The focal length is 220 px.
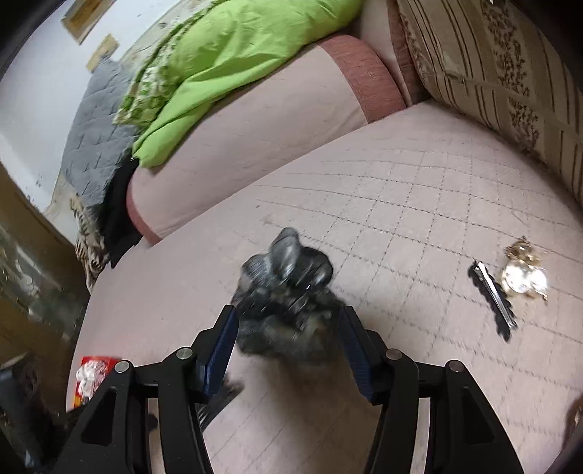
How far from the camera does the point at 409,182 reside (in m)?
0.21

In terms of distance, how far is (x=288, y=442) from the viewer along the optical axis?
12.3 centimetres

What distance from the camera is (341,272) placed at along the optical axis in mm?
196

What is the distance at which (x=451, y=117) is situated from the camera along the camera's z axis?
240 millimetres

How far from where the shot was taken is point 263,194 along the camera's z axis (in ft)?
1.21

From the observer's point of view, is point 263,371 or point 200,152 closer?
point 263,371

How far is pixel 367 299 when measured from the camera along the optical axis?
0.17m

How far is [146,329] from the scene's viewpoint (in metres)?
0.32

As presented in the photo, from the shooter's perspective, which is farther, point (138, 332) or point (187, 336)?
point (138, 332)

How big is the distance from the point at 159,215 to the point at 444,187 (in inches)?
24.26

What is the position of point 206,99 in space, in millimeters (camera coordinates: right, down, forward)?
(-165, -306, 355)

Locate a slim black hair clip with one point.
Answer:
(494, 295)

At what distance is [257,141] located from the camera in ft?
1.32

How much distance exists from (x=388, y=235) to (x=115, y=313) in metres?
0.63

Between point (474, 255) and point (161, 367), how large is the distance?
20.8 cm

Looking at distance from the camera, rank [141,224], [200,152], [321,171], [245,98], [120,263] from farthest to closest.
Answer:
[120,263], [141,224], [200,152], [245,98], [321,171]

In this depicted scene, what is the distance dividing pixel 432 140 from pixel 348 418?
1.082 feet

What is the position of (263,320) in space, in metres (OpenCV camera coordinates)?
(-0.016, 0.048, 0.149)
